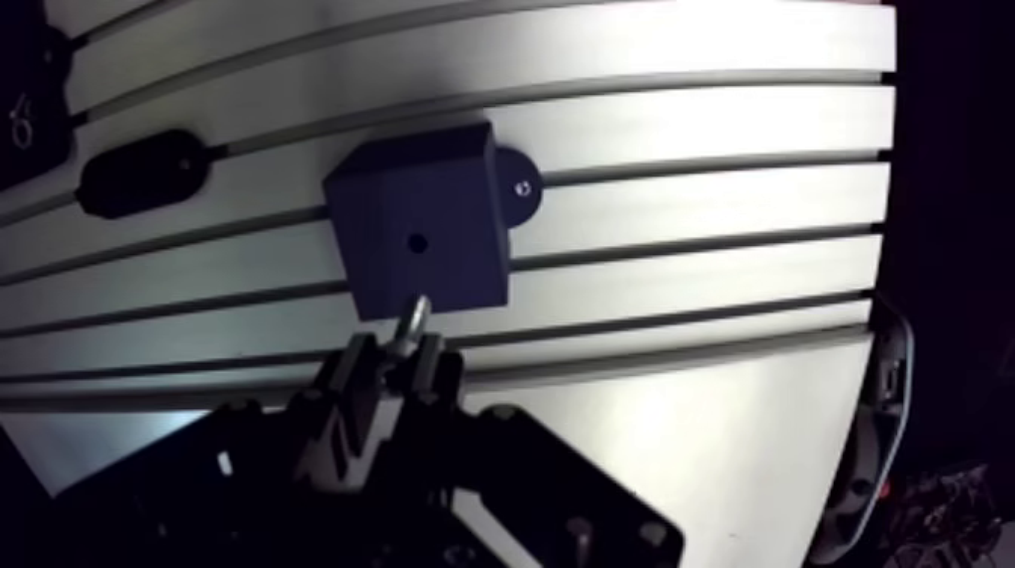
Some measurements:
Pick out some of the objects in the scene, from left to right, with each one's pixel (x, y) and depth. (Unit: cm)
1. black oval plastic part: [165, 168], 30.3 cm
2. dark blue box: [411, 216], 25.7 cm

